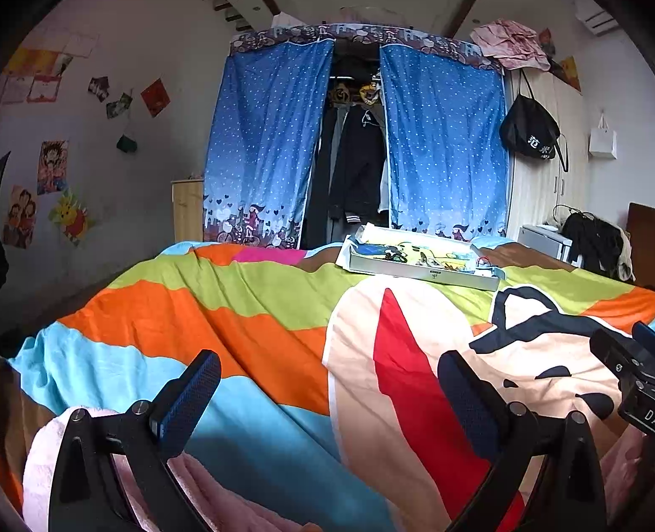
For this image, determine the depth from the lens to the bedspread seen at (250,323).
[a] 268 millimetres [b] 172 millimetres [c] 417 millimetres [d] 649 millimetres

c

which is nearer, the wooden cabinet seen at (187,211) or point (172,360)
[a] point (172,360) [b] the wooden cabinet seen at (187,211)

a

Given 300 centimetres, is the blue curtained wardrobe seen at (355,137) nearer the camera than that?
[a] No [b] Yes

b

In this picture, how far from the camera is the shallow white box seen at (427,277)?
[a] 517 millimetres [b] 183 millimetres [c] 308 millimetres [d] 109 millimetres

a

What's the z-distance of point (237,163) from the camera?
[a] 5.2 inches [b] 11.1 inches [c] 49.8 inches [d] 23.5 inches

c

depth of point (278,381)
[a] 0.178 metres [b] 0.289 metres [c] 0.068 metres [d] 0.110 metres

b

